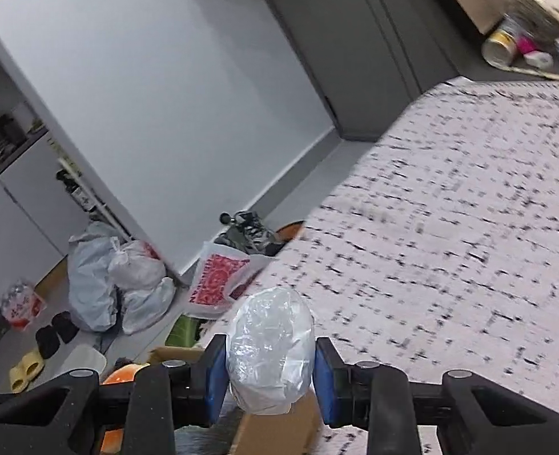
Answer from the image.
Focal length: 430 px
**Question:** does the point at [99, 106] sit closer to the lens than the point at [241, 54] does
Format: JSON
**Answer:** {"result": true}

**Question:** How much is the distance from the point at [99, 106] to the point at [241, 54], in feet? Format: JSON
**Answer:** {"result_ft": 2}

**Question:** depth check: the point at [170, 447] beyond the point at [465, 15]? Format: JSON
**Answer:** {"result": false}

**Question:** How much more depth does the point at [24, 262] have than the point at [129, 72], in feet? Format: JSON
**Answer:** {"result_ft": 3}

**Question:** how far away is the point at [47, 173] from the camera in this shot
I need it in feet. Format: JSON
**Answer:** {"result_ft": 7}

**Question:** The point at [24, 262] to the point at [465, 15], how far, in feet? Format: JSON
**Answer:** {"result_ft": 8}

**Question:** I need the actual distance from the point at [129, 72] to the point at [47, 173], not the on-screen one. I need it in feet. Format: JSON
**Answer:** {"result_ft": 4}

